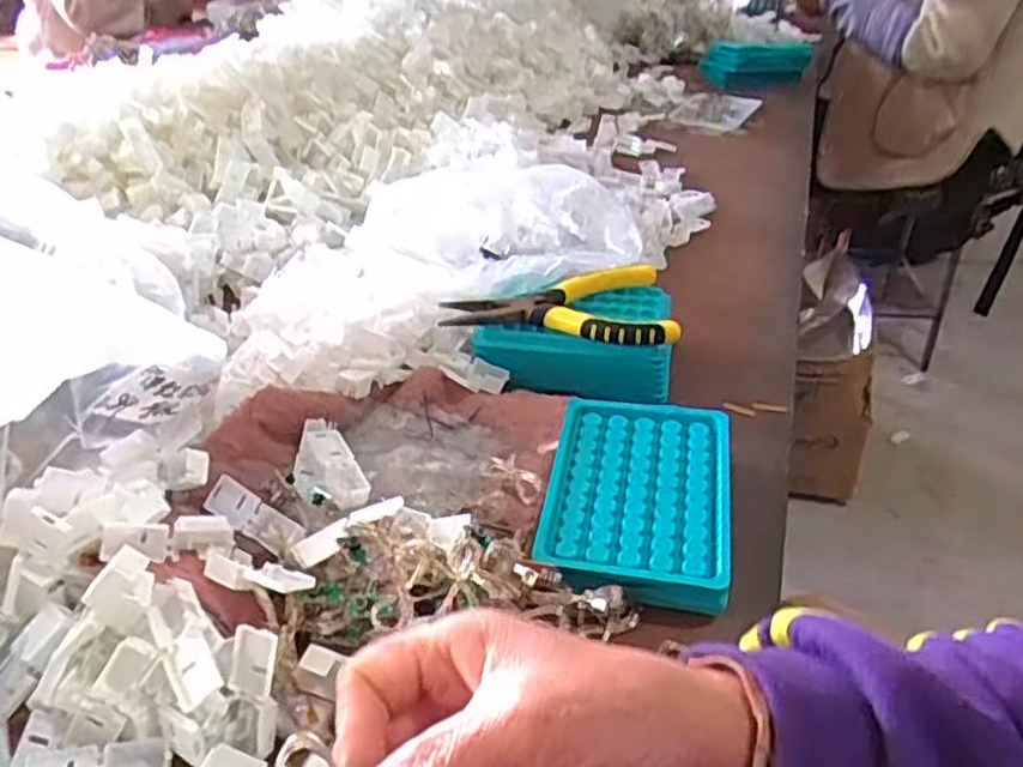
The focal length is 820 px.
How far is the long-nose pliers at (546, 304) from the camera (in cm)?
56.9
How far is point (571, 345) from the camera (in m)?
0.557
